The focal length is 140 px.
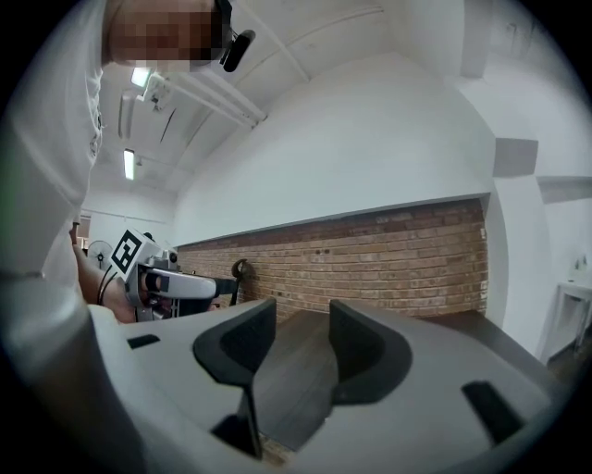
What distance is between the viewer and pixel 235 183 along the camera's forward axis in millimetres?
1520

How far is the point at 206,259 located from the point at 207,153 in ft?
6.79

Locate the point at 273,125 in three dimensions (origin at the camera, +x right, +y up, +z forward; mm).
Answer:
(-290, 1195, 1307)

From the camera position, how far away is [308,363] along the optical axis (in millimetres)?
432

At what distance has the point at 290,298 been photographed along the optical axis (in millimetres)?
1108

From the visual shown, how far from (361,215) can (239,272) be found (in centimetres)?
115.0

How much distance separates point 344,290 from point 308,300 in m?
0.30

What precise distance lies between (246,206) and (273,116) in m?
1.13

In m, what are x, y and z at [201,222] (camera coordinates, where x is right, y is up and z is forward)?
(-1.599, 0.176, 1.995)

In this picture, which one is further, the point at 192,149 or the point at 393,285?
the point at 192,149

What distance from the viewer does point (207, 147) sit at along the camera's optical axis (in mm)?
2128

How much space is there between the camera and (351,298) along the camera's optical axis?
857 millimetres

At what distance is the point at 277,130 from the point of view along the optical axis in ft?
4.09

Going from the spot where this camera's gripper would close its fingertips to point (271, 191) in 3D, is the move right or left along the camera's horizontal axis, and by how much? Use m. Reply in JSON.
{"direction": "left", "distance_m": 0.235}

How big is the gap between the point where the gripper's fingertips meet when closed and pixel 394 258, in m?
0.88

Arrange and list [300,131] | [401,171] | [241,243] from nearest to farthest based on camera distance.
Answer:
[401,171], [300,131], [241,243]

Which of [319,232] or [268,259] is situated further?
[268,259]

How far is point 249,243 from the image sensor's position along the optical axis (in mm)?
1467

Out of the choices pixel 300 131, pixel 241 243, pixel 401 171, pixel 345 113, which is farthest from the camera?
pixel 241 243

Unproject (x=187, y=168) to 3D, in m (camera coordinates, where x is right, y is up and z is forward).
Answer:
(-2.640, 1.518, 2.592)

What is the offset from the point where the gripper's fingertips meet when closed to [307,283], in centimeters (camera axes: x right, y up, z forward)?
(6.9, -33.7, 93.9)

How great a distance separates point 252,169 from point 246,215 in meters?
0.50

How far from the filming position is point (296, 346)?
55.1cm

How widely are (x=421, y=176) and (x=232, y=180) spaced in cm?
181.5

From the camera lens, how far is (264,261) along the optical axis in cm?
131.9

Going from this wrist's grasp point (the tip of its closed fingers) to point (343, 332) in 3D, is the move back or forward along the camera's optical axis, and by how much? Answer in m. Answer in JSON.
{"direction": "back", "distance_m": 0.029}

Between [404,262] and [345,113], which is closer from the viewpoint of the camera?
[404,262]
